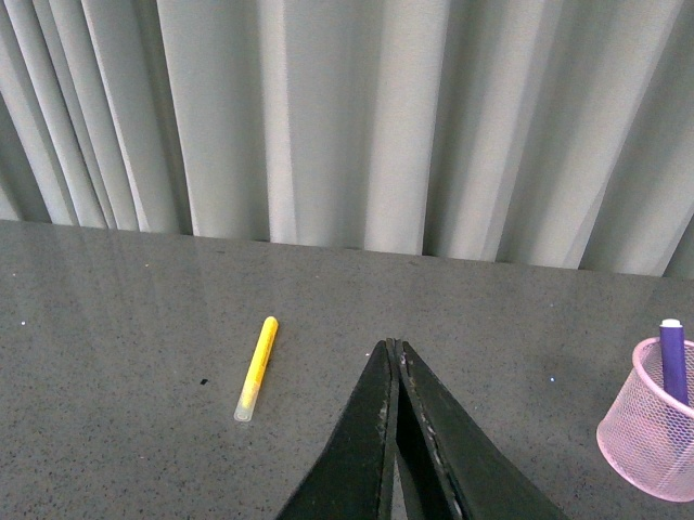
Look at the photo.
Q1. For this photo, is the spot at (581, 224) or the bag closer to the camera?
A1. No bag in view, so I can't say.

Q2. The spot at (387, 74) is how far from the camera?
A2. Estimated at 21.0 inches.

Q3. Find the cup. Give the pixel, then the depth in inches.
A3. (651, 433), 12.8 inches

